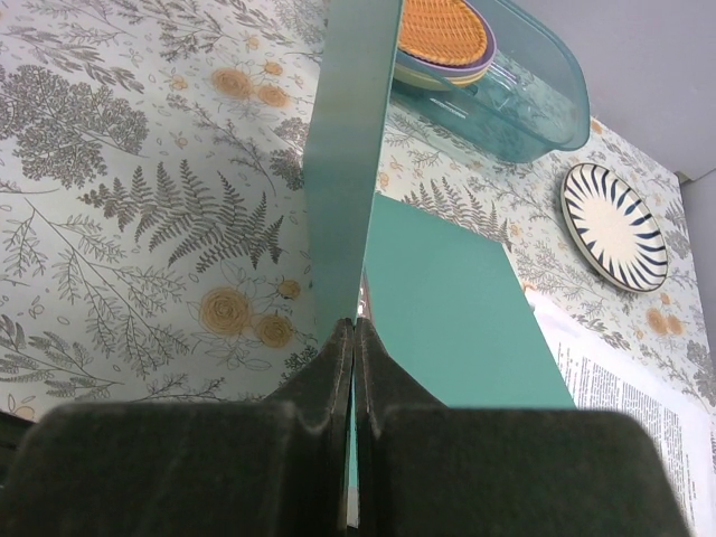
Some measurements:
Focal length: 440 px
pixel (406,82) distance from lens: 50.6 centimeters
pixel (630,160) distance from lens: 75.2 centimeters
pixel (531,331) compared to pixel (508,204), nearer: Pixel (531,331)
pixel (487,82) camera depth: 63.8 centimeters
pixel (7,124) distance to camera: 32.6 centimeters
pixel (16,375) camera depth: 27.0 centimeters
